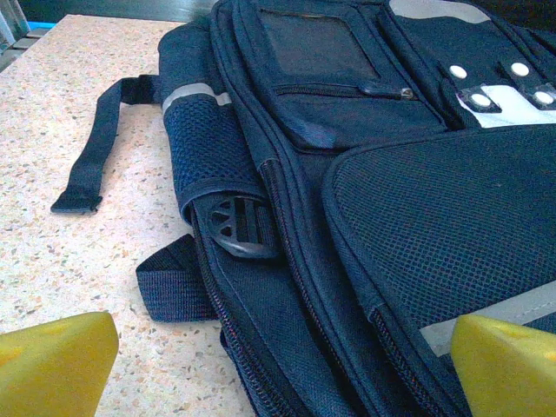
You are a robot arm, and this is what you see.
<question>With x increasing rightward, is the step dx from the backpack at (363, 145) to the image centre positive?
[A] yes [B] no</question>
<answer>B</answer>
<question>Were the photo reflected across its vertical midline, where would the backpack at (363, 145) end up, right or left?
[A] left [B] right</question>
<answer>A</answer>
